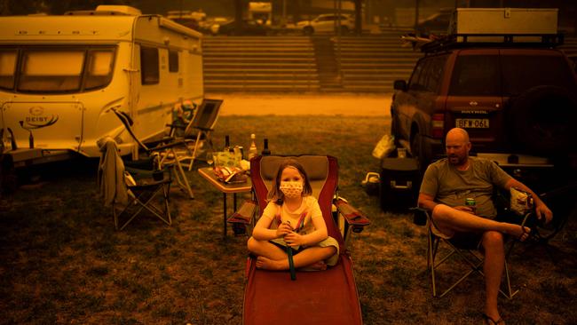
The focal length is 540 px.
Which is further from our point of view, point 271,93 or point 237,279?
point 271,93

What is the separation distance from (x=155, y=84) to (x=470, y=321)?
7540mm

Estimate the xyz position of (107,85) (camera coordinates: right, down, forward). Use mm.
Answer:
(-2796, -1189, 8367)

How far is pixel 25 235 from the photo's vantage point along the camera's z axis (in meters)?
5.73

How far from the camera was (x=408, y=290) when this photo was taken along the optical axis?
4371 mm

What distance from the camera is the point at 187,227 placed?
19.8 feet

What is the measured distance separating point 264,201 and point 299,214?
0.60 m

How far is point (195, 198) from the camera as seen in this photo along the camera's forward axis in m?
7.21

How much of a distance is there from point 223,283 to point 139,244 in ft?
4.40

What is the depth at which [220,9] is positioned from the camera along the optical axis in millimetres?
52844

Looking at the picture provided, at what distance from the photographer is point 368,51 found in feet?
95.7

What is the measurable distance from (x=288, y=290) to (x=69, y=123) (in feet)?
19.4

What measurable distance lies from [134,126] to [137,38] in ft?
4.73

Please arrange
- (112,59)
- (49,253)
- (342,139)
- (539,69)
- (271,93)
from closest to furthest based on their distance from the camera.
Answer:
(49,253) < (539,69) < (112,59) < (342,139) < (271,93)

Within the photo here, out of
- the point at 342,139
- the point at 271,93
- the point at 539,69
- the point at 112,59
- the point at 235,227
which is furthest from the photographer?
the point at 271,93

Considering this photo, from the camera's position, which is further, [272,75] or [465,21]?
[272,75]

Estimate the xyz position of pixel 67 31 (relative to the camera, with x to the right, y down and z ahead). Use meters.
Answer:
(-3.48, -2.07, 8.53)

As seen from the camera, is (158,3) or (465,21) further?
(158,3)

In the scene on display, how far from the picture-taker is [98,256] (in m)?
5.18

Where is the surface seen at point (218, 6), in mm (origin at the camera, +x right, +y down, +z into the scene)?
(-6837, -15284, 53031)

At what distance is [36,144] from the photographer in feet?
26.5

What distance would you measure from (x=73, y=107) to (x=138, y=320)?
5126 millimetres

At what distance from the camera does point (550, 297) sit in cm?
423
